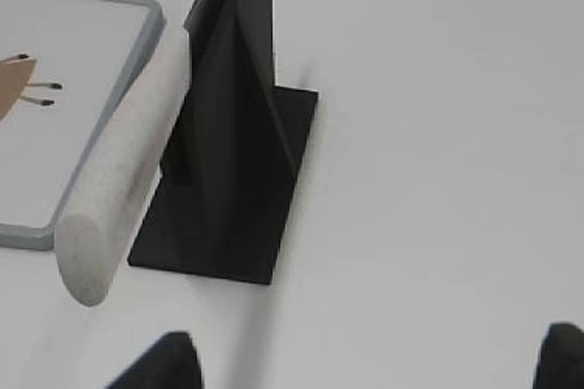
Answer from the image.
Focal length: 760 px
What's the grasp width for the handle? Use a full sentence. The handle has a width of 0.022 m.
What distance separates the handle from the camera? Use a full sentence. The distance from the camera to the handle is 0.253 m.
